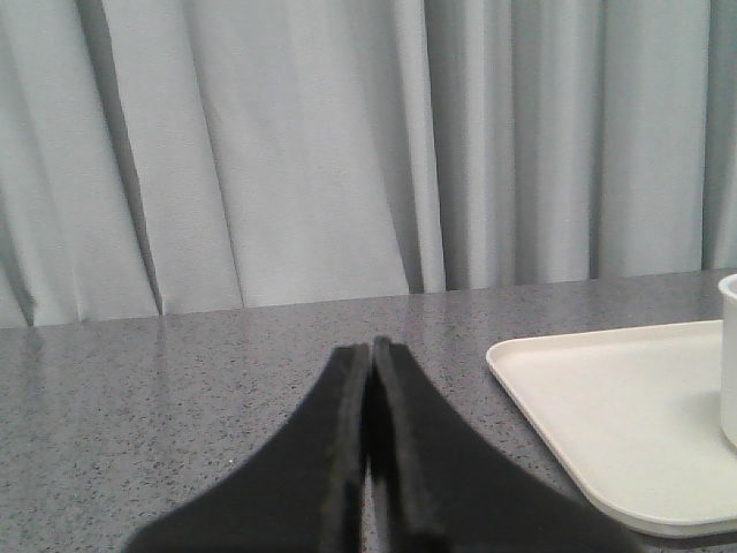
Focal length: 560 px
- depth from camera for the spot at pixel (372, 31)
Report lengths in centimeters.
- ~61.0 cm
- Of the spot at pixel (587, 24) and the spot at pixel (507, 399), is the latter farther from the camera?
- no
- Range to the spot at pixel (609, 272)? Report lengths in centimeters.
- ~70.2 cm
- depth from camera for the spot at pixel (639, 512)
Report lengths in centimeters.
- ~26.3 cm
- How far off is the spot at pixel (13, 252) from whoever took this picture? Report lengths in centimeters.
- ~61.1 cm
